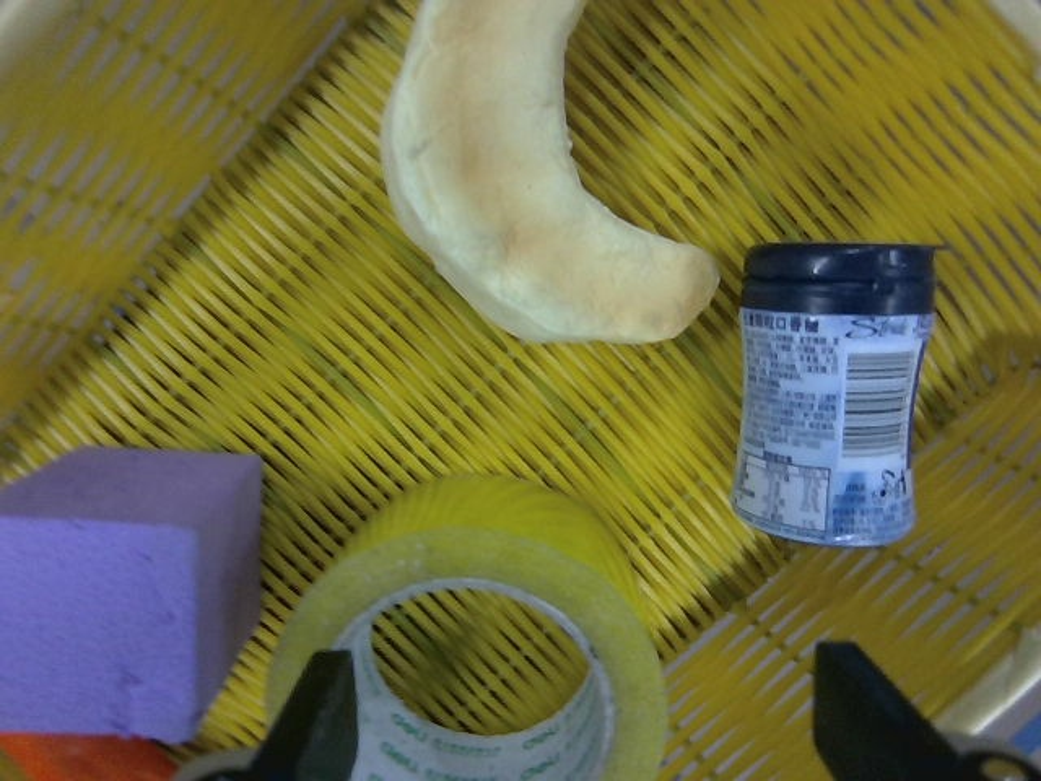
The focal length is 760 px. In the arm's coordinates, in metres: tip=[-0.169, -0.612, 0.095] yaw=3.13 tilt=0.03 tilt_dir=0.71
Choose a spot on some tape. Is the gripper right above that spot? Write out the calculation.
Tape: at (500, 536)
Spot straight below the gripper: (573, 598)
Error right in the picture ≈ -0.018 m
Error up in the picture ≈ 0.017 m
Picture right, in the arm's axes = (cos(yaw), sin(yaw)) = (cos(3.13), sin(3.13)) = (-1.000, 0.012)
Picture up, in the arm's axes = (-sin(yaw), cos(yaw)) = (-0.012, -1.000)
Move = error right · picture right + error up · picture up = -0.018 · (-1.000, 0.012) + 0.017 · (-0.012, -1.000) = (0.018, -0.017) m
Goal = tip + move = (-0.169, -0.612) + (0.018, -0.017) = (-0.151, -0.629) m
Length of the move = √(0.018² + (-0.017)²) = 0.025 m
Lined up (within 0.02 m)? 0.025 ≥ 0.02, so no
